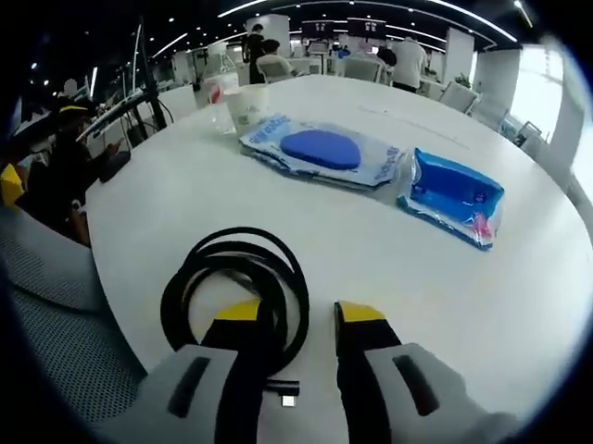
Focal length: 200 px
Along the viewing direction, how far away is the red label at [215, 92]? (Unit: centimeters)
Approximately 25.6 centimeters.
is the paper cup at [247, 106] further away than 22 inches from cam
No
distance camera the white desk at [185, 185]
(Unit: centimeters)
Maybe 22.3 centimeters.
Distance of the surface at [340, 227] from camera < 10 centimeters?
No
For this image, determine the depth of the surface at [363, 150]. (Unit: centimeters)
It's 24.2 centimeters away.
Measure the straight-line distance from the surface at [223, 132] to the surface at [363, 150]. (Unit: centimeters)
Roughly 25.7 centimeters in a straight line.
